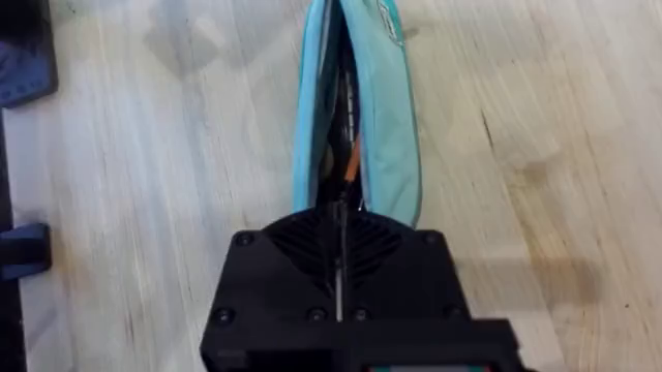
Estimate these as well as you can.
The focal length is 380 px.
Q1. distance camera pixel (609, 340)
A1. 0.260 m

Q2. Give the depth of the bag at (398, 134) relative to the camera.
A2. 0.248 m

Q3. What's the range from the camera to pixel (475, 137)?
A3. 0.295 m

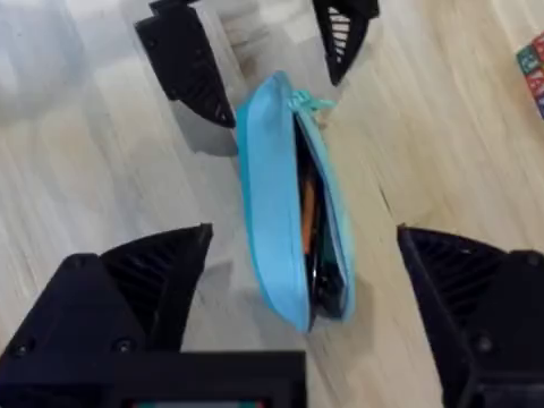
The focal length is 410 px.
Q4. distance camera the bag at (272, 194)
A4. 0.346 m

Q5. Give the depth of pixel (23, 282) relative to the camera.
A5. 0.385 m

Q6. What's the range from the camera to pixel (111, 346)?
A6. 0.112 m

